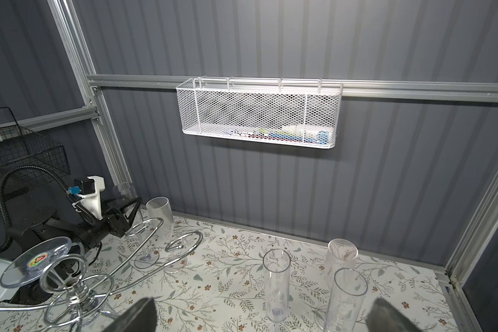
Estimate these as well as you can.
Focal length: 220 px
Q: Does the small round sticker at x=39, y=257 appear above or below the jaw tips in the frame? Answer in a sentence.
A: In the frame, the small round sticker at x=39, y=257 is above the jaw tips.
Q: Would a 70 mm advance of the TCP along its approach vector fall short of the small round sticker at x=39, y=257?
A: Yes.
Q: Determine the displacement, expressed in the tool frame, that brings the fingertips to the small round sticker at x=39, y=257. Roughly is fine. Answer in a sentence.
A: Move the gripper 273 mm left, 108 mm down and 144 mm forward.
